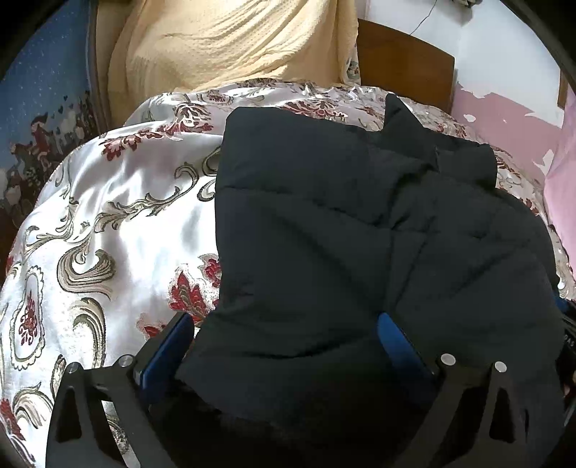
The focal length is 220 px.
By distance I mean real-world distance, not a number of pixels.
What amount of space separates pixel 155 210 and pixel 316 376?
7.03 inches

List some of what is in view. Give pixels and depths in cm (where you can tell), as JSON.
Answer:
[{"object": "cream knitted blanket", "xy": [223, 47]}, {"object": "wooden headboard", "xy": [403, 68]}, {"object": "blue patterned cloth", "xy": [47, 90]}, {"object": "satin bedspread", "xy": [126, 202], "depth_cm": 16.5}, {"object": "black padded jacket", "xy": [324, 216]}]

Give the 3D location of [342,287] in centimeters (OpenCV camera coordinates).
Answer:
(2.9, 1.9, 10.9)

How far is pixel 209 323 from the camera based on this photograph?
106 mm

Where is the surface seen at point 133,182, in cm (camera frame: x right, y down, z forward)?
(-14.8, -6.6, 17.4)

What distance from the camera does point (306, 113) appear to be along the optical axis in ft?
1.179

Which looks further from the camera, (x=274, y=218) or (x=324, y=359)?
(x=274, y=218)

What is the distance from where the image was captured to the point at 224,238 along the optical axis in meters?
0.126

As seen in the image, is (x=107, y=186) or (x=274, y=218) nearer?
(x=274, y=218)

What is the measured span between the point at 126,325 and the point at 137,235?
8.0 cm

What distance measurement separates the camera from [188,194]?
0.188 meters

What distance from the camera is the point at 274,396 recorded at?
0.073 meters

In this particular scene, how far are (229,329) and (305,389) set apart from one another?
45 mm

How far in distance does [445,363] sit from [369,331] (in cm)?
4.6

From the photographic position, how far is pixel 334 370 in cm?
8.4

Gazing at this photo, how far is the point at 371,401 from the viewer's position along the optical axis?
0.233 feet

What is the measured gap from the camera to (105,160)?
154mm

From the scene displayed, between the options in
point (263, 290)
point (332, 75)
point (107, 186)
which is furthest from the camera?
point (332, 75)
